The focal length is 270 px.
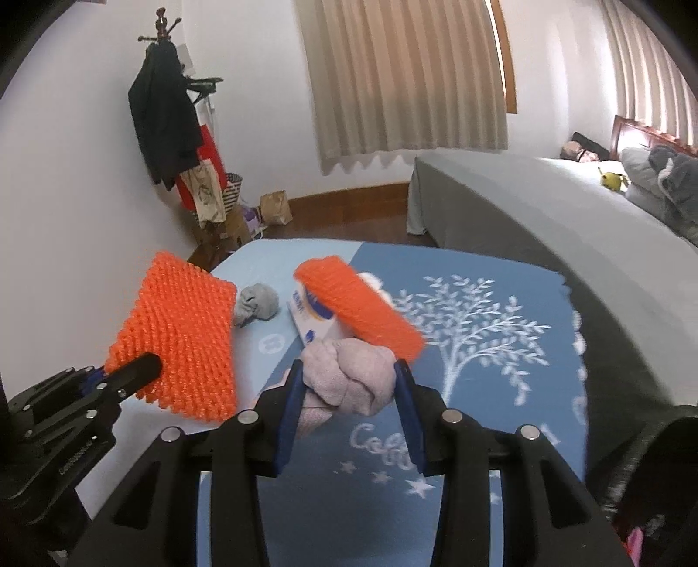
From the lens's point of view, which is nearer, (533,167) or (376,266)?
(376,266)

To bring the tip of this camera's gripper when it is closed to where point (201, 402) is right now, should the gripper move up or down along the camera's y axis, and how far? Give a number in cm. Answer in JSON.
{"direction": "down", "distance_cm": 4.0}

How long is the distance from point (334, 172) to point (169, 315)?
2045 millimetres

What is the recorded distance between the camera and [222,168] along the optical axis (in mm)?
1247

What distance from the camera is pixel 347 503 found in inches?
6.05

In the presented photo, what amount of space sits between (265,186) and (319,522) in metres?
2.22

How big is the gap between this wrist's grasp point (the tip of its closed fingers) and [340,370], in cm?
2.3

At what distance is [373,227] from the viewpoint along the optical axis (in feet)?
5.88

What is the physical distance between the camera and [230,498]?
43 millimetres

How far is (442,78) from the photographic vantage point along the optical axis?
4.616 ft

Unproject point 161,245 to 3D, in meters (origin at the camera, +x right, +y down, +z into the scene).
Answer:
(-1.060, -0.293, 1.213)

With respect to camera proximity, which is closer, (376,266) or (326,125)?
(376,266)

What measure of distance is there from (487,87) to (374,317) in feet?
7.59

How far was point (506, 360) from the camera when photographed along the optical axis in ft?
0.75

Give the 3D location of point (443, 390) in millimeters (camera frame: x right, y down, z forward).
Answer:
(82, 83, 219)

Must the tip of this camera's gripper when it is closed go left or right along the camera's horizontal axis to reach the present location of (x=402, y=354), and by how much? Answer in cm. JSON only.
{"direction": "right", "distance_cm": 4.1}

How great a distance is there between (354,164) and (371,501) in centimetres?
212.9

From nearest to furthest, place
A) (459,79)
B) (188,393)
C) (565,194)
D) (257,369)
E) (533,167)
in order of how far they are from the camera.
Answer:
(188,393) < (257,369) < (565,194) < (533,167) < (459,79)

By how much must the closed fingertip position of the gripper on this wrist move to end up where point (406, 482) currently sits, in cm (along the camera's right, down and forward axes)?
(4.0, 10.0, 3.2)

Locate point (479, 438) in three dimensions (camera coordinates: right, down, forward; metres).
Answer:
(0.036, 0.040, 0.062)

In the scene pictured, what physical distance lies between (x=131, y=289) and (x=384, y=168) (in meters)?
1.92

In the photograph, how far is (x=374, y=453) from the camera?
185 mm

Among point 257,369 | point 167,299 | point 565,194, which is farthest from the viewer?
point 565,194

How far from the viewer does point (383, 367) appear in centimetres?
10.7

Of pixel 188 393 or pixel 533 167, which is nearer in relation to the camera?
pixel 188 393

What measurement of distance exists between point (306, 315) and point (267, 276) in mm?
178

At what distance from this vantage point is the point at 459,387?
0.717ft
